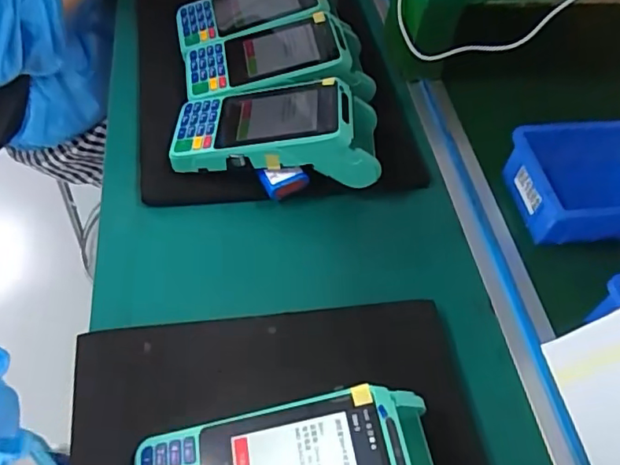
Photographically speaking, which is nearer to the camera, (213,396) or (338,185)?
(213,396)

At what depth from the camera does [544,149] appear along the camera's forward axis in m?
0.472

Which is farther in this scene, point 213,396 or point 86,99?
point 86,99

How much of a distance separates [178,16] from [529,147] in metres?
0.349

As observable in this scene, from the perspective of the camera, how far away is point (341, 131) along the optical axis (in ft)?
1.363

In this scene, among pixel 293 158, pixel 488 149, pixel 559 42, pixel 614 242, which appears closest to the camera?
pixel 293 158

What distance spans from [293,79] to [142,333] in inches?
9.50

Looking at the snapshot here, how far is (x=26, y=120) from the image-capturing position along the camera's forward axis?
2.181 feet

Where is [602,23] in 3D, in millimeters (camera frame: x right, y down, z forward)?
(270, -194, 516)

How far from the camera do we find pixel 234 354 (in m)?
0.386

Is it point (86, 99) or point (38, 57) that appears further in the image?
point (86, 99)

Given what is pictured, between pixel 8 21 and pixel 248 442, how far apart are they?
429 millimetres

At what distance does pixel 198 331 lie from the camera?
1.258 ft

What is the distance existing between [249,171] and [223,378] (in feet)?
0.530

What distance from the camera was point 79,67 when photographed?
643 mm

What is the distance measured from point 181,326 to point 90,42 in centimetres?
44.6

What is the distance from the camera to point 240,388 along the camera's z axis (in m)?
0.384

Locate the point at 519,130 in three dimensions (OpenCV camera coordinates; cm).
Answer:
(17.3, -8.6, 46.4)

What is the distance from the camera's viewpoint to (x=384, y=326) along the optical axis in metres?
0.394

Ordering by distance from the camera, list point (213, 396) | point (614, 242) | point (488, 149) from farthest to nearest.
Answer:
point (488, 149)
point (614, 242)
point (213, 396)

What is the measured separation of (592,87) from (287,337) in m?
0.440

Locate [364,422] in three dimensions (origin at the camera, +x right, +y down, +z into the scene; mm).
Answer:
(29, 102, 307)

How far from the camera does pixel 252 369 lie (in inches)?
15.16
